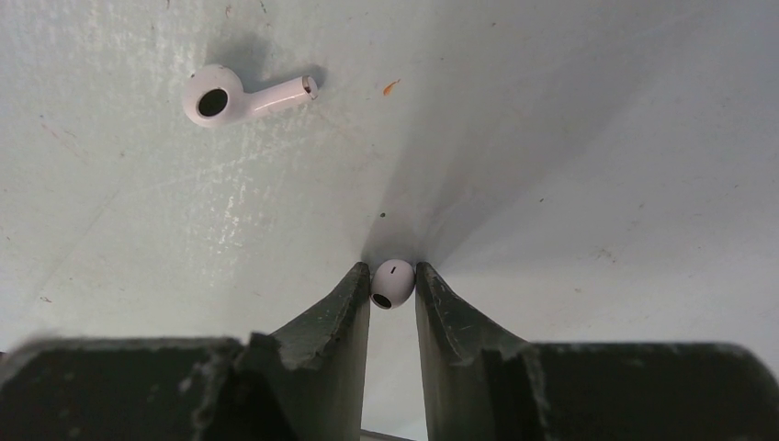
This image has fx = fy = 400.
the white earbud seen at (218, 103) depth ... 0.091 m.
the white earbud seen at (218, 103) left/right from fingers ... 0.040 m left.
